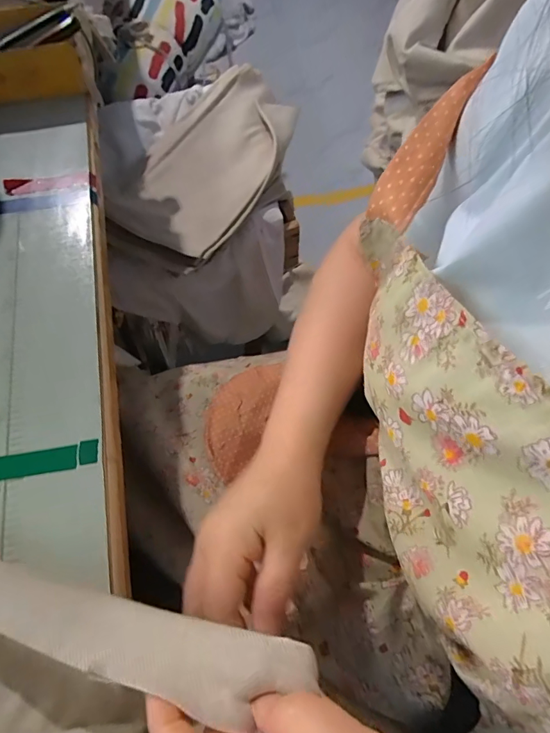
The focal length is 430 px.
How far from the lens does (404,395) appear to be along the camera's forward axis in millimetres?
241

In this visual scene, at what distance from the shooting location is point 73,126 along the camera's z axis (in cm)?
43.0

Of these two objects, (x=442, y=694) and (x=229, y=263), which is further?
(x=229, y=263)

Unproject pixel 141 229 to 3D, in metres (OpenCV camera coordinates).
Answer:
(-0.206, -0.211, 0.635)

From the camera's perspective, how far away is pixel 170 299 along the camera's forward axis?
0.659 meters

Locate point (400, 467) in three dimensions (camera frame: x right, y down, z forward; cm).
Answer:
(7.8, 6.4, 29.3)

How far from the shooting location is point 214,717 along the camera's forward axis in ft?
0.598

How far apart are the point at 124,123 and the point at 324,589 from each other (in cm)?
76.2

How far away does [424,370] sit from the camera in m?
0.229

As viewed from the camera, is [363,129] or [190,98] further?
[363,129]

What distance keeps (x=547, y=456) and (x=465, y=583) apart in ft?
0.259

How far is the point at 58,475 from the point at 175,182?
552 mm

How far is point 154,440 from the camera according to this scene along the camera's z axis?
0.443 m

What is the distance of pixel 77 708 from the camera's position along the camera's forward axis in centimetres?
22.2

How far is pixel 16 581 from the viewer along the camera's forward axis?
22.6 cm

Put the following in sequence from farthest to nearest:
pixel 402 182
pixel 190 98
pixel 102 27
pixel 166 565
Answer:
pixel 190 98
pixel 102 27
pixel 166 565
pixel 402 182

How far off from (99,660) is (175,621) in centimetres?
3.6

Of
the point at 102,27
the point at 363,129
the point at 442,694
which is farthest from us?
the point at 363,129

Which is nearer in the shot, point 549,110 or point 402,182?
point 549,110

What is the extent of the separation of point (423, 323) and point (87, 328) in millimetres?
353

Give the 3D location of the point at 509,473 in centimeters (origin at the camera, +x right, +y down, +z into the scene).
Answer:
(10.0, 4.6, 20.4)

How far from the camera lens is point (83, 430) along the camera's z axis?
1.555ft

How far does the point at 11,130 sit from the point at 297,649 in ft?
1.704
